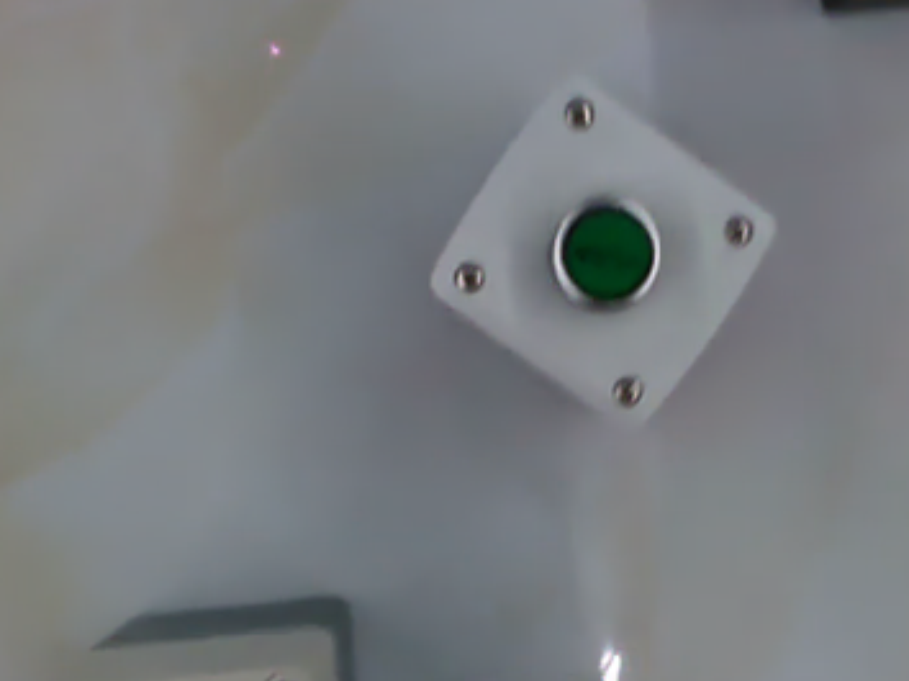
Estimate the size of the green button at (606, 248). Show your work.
Physical span ≈ 2.5 cm
Endpoints: (606, 206), (606, 304)
Span in the image = 304 − 206 = 98 px
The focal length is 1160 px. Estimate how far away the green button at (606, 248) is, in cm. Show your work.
Distance = focal length × physical span ÷ span in the image = 1160 × 2.5 ÷ 98 = 29.6 cm
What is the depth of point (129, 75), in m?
0.38
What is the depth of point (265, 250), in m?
0.38
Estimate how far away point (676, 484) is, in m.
0.39
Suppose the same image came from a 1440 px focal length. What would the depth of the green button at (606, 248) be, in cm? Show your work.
Distance = focal length × physical span ÷ span in the image = 1440 × 2.5 ÷ 98 = 36.7 cm
